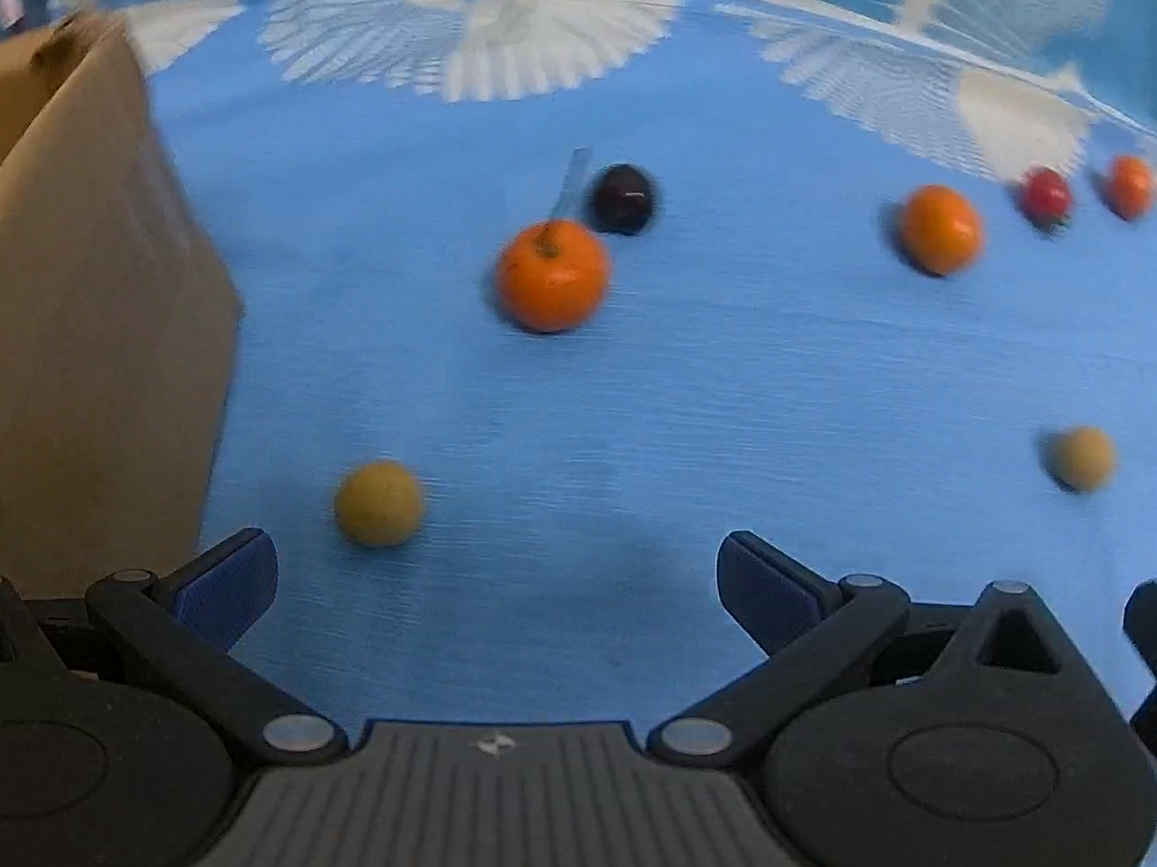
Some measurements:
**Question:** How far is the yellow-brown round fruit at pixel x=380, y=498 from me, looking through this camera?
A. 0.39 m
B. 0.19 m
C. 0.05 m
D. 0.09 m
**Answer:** B

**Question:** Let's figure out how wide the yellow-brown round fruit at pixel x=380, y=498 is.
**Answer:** 0.03 m

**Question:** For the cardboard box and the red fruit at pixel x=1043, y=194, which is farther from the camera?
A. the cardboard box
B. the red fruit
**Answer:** B

